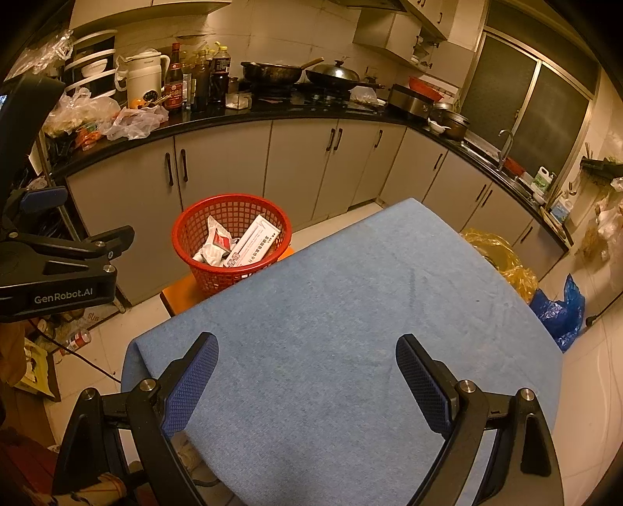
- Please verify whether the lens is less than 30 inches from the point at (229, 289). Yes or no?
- yes
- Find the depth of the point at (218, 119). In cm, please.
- 65.4 centimetres
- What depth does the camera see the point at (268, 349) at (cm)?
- 27.4 centimetres
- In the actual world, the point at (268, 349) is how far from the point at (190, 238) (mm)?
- 278 millimetres
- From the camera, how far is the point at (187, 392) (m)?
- 0.077 metres
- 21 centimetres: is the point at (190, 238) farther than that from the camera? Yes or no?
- yes
